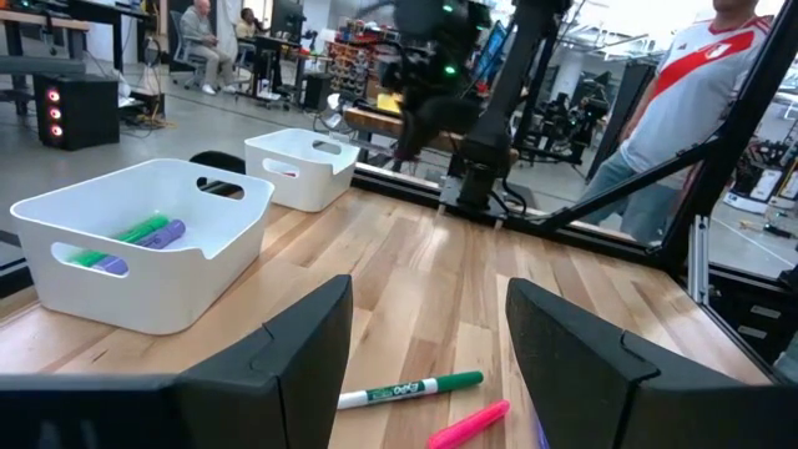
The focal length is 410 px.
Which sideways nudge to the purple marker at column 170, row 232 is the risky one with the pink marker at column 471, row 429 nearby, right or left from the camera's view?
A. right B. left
A

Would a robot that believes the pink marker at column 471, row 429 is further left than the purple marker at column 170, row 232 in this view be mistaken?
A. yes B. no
A

